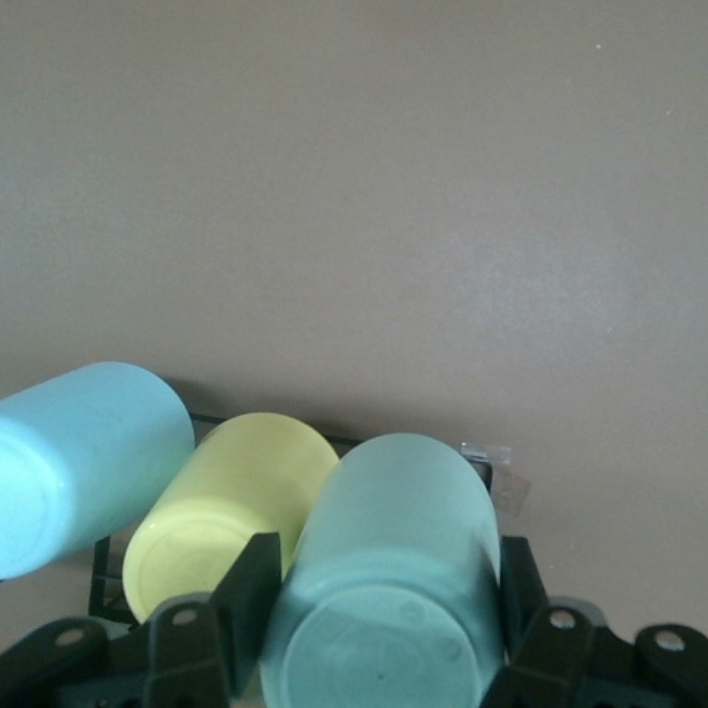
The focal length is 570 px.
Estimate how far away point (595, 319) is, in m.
0.344
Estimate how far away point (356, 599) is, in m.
0.127
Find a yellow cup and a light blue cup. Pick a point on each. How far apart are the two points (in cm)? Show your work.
Yellow cup: pixel (252, 480), depth ~ 20.9 cm
Light blue cup: pixel (65, 460), depth ~ 19.5 cm
Gap across the image ~ 6.2 cm
Depth gap = 20.9 - 19.5 = 1.4 cm
Straight-line distance = sqrt(gap across the image**2 + depth gap**2) = sqrt(6.2**2 + 1.4**2) = 6.4 cm
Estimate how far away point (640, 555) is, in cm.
34.9
